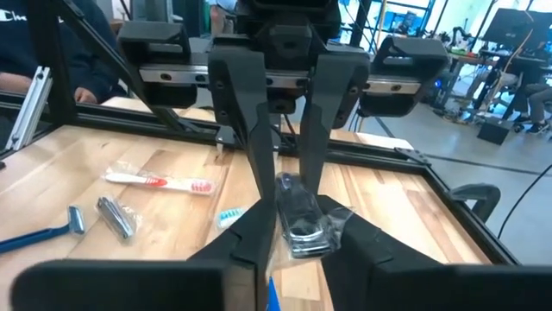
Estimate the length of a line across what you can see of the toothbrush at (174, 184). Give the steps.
Actual size ≈ 16.0 cm
Edges: (105, 179), (214, 187)
Size in pixels = sqrt((214 - 105)^2 + (187 - 179)^2) = 109 px
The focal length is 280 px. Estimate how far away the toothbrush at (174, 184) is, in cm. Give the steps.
Depth = focal length * actual size / size in pixels = 280 * 16.0 / 109 = 41.1 cm
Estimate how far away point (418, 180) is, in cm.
55.5
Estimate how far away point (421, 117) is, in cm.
381.0
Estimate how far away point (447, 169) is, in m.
2.55
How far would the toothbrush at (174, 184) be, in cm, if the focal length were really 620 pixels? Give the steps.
Depth = focal length * actual size / size in pixels = 620 * 16.0 / 109 = 91.0 cm
